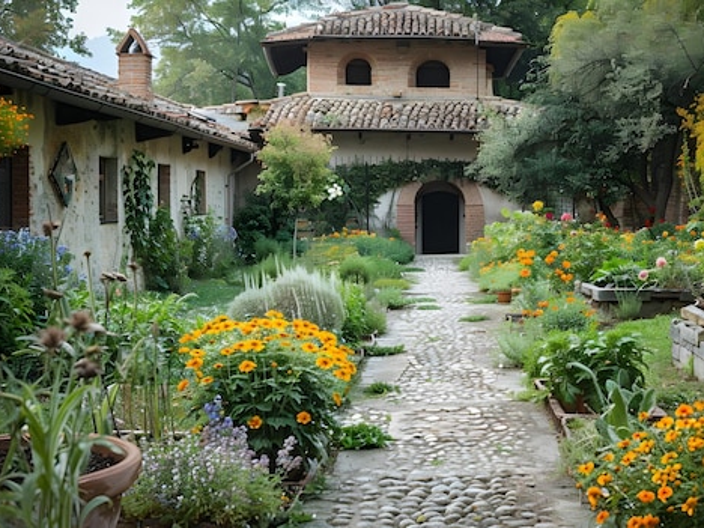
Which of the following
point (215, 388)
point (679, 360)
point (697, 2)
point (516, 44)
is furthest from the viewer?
point (516, 44)

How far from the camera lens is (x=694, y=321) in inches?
309

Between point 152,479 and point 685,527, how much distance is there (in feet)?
7.55

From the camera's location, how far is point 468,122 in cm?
2438

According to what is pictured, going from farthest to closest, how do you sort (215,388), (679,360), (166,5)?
(166,5), (679,360), (215,388)

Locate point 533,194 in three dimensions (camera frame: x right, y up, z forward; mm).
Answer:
(3793, 1449, 20081)

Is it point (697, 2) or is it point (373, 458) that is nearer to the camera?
point (373, 458)

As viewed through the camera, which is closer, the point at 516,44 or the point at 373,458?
the point at 373,458

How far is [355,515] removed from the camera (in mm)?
4820

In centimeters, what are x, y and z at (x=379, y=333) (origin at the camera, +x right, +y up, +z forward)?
(32, -78, 1093)

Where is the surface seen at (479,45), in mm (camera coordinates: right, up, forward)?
(3419, 5868, 25867)

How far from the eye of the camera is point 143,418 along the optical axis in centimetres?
504

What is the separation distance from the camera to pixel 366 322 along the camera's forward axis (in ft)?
35.1

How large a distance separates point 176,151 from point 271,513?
1375 centimetres

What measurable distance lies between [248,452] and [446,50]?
22757 millimetres

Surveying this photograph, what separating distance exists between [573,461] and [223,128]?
54.2 ft

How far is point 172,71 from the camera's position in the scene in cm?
3807

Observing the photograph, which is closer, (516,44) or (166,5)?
(516,44)

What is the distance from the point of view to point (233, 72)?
37.7 meters

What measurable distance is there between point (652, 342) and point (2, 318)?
5.74 metres

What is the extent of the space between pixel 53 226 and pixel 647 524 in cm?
256

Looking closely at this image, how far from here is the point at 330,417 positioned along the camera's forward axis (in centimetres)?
546

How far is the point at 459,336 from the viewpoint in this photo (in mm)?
10656
